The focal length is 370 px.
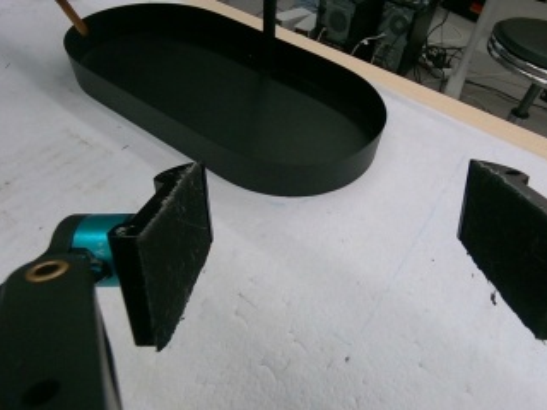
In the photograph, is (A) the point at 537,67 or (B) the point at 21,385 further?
(A) the point at 537,67

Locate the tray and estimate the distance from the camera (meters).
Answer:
(226,94), 0.338 meters

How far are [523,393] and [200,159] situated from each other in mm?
236

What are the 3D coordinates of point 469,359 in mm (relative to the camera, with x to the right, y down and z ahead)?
(101, 80, 183)

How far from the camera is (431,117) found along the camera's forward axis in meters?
0.339

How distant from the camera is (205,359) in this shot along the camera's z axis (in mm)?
180

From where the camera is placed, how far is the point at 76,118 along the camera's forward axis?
0.302 metres

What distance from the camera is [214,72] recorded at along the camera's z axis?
36.3 centimetres

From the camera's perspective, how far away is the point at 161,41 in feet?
1.302

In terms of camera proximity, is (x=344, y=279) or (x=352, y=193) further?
(x=352, y=193)

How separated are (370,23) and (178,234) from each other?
1.678 m

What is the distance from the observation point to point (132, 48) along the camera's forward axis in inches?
15.06

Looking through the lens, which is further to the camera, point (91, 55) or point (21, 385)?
point (91, 55)

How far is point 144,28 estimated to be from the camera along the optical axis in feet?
1.319

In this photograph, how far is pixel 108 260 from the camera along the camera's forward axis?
0.275 ft

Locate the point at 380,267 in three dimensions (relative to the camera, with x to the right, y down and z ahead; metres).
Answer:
(0.065, 0.038, 0.220)

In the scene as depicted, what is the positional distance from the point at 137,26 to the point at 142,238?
1.291 feet

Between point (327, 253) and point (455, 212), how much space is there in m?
0.104
